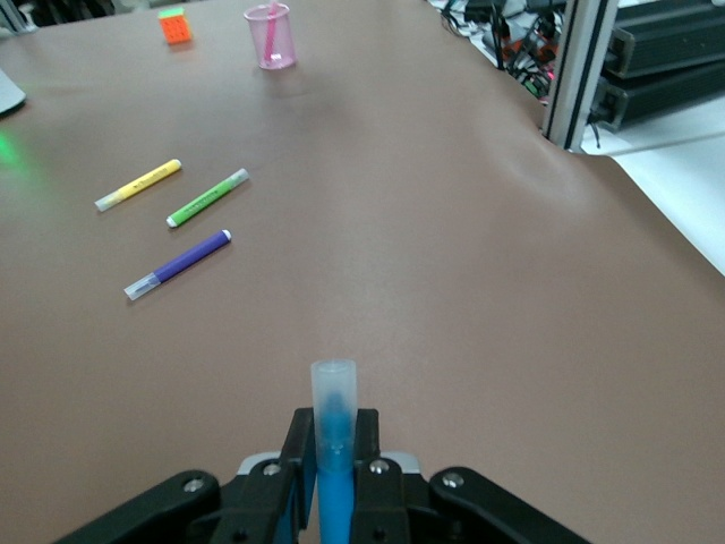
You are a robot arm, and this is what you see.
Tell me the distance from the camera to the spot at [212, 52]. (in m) 1.026 metres
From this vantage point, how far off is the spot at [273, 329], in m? 0.431 metres
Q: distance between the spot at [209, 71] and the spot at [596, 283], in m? 0.881 metres
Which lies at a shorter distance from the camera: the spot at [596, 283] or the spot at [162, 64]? the spot at [596, 283]
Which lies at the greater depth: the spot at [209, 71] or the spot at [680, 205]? the spot at [209, 71]
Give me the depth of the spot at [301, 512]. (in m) 0.126 metres
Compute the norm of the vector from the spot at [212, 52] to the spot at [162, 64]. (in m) 0.116 metres
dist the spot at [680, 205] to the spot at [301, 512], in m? 0.565 metres
